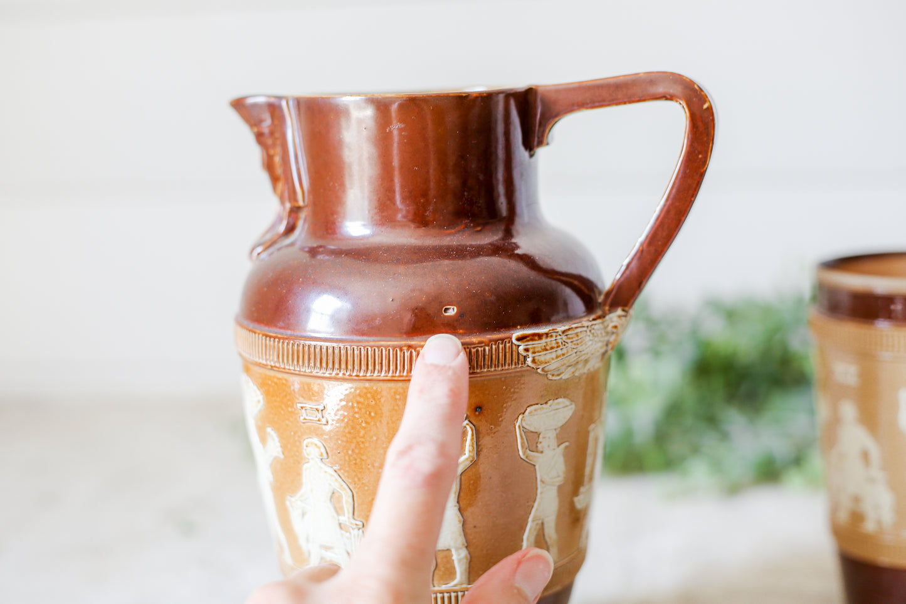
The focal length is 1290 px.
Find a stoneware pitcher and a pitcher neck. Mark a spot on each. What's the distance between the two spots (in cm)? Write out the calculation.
Stoneware pitcher: pixel (421, 276), depth ~ 38.8 cm
Pitcher neck: pixel (406, 158), depth ~ 39.9 cm
Difference in the image plane ~ 3.7 cm
Depth difference = 39.9 - 38.8 = 1.1 cm
Straight-line distance = sqrt(difference in the image plane**2 + depth difference**2) = sqrt(3.7**2 + 1.1**2) = 3.9 cm
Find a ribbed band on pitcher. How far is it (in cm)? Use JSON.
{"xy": [480, 352], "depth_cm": 38.4}
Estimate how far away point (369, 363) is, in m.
0.385
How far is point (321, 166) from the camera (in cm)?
41.1
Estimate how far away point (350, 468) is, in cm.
39.6
